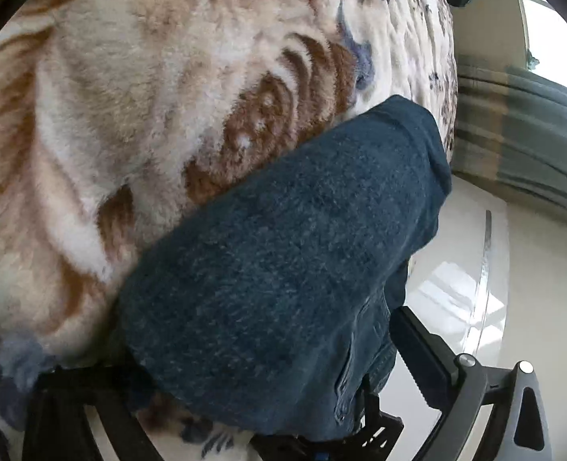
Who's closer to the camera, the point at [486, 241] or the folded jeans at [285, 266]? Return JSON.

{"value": "folded jeans at [285, 266]"}

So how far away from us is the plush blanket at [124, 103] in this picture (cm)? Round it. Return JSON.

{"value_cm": 5}

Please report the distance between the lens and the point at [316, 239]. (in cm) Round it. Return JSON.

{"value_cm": 7}

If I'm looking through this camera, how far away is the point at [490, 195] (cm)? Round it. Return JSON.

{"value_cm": 105}

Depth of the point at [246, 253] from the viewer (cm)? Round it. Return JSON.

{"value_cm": 6}

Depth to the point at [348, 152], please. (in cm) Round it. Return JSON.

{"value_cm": 8}

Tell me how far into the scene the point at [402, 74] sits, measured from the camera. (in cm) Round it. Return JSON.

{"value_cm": 22}

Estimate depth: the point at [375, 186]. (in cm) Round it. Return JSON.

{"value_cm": 8}

